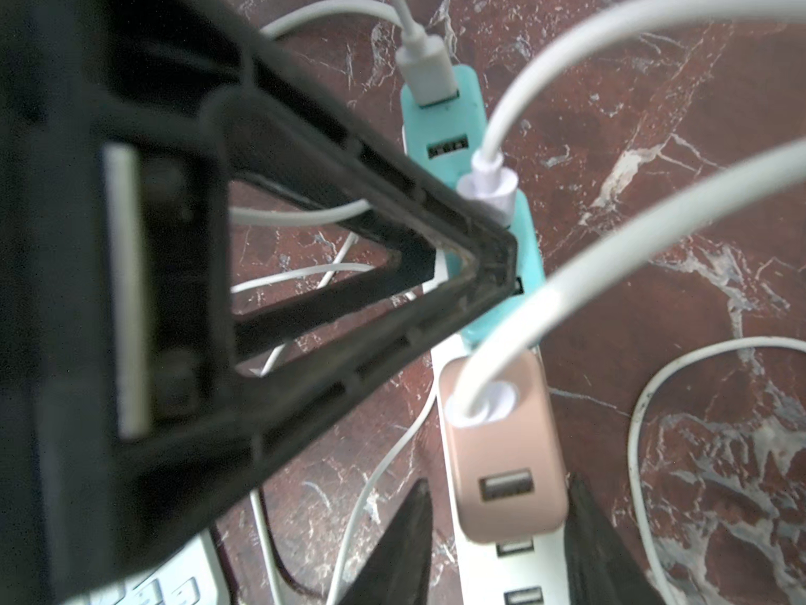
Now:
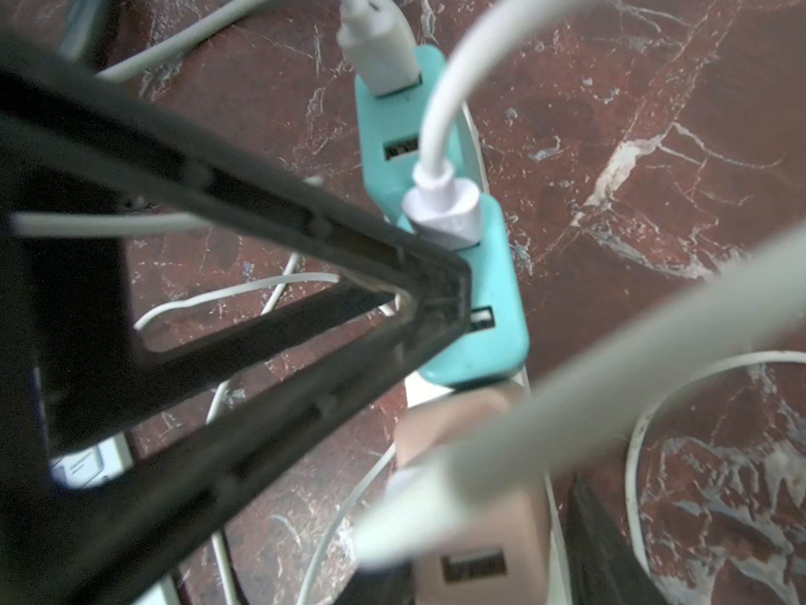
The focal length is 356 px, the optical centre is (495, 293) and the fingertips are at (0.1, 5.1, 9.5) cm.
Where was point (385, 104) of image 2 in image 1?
[428, 113]
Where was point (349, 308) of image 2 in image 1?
[401, 280]
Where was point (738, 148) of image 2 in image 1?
[730, 157]
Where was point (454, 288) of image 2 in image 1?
[504, 256]
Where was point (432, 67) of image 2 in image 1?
[467, 83]
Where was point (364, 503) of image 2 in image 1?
[392, 473]
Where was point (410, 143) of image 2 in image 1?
[448, 145]
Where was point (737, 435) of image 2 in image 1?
[728, 412]
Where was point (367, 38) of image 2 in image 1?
[420, 58]
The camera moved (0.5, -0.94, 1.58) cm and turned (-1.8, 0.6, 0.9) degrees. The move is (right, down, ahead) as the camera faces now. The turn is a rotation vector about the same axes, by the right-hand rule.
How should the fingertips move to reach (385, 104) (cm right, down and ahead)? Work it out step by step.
Match in image 1: (428, 113)
Lens distortion: small
Without the rotation = (428, 113) rotated by (1.8, -0.6, -0.9) degrees = (420, 99)
Parallax in x = 420 − 385 = 35 px
Pixels from centre = 420 − 495 = -75 px
Depth = (focal length × move right − pixels from centre × move ahead) ÷ parallax = (356 × 0.5 − (-75) × 1.58) ÷ 35 = (178 − (-118.5)) ÷ 35 = 296.5 ÷ 35 = 8.5 cm
Right of the camera ≈ -2.6 cm
Down from the camera ≈ -4.2 cm
Offset = (right, down, depth) − fingertips = (-2.6, -4.2, 8.5) − (0.1, 5.1, 9.5) = (-2.7, -9.3, -1.0) cm
Between the fingers? no
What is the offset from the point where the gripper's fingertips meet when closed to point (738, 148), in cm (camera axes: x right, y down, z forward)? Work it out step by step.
Match in image 1: (730, 157)
Lens distortion: small
Without the rotation = (730, 157) rotated by (1.8, -0.6, -0.9) degrees = (725, 141)
Parallax in x = 725 − 738 = -13 px
Pixels from centre = 725 − 495 = 230 px
Depth = (focal length × move right − pixels from centre × move ahead) ÷ parallax = (356 × 0.5 − 230 × 1.58) ÷ (-13) = (178 − 363.4) ÷ (-13) = -185.4 ÷ (-13) = 14.3 cm
Right of the camera ≈ 9.8 cm
Down from the camera ≈ -5.4 cm
Offset = (right, down, depth) − fingertips = (9.8, -5.4, 14.3) − (0.1, 5.1, 9.5) = (9.7, -10.5, 4.8) cm
Between the fingers? no
